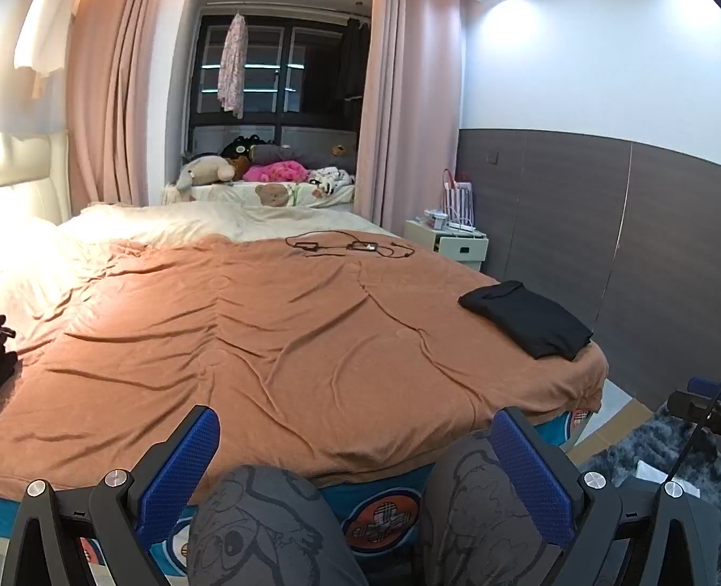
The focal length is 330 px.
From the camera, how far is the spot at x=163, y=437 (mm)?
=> 308 millimeters.
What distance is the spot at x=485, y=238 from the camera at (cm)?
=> 185.0 centimeters.
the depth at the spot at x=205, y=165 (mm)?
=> 1623 millimeters.
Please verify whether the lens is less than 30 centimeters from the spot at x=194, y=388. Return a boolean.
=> False
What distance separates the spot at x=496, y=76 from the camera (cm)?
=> 161.9 centimeters.
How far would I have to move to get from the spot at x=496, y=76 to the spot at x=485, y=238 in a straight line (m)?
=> 1.081 meters.
